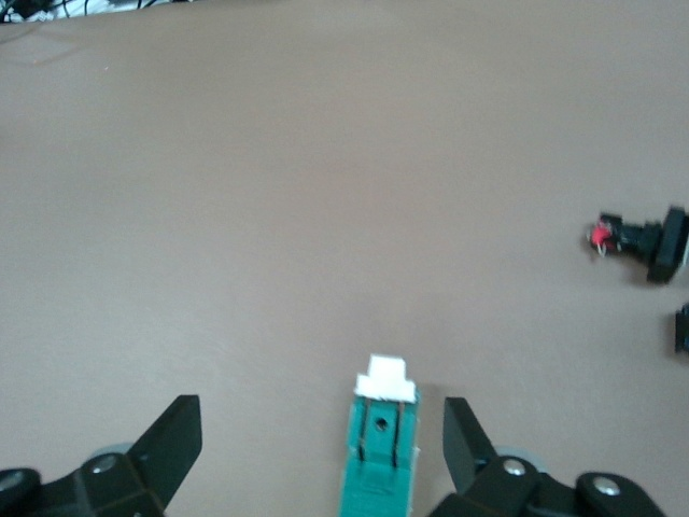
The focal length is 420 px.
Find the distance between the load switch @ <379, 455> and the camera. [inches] 10.4 inches
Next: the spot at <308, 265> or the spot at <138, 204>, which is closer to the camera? The spot at <308, 265>
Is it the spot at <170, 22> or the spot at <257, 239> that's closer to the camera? The spot at <257, 239>
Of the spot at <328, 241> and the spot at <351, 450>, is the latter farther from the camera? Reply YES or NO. NO
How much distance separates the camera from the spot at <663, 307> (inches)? 12.3 inches
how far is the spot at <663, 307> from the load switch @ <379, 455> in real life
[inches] 9.5 inches
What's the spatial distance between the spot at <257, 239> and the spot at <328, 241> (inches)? 2.8 inches
